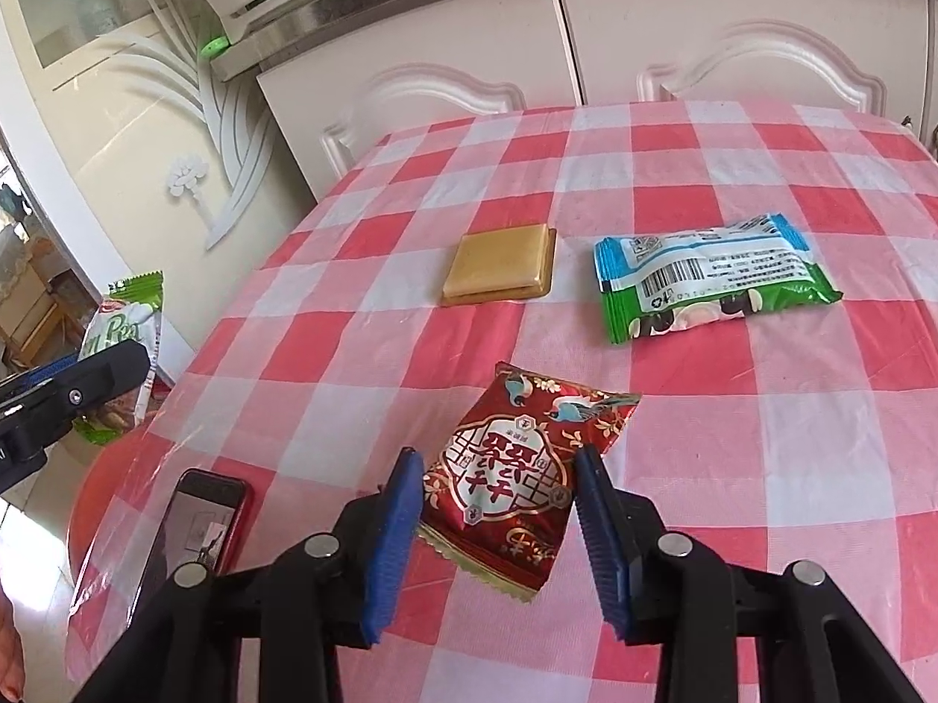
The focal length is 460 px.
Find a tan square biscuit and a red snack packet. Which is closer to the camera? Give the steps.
Tan square biscuit: pixel (502, 274), depth ≈ 24.8 cm
Red snack packet: pixel (521, 475), depth ≈ 12.0 cm
Depths: 12.0 < 24.8
Answer: red snack packet
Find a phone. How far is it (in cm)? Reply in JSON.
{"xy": [197, 543], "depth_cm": 18.0}
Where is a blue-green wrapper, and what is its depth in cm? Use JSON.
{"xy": [707, 274], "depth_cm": 19.4}
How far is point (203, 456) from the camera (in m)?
0.23
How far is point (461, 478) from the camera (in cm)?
12.1
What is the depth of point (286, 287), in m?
0.33
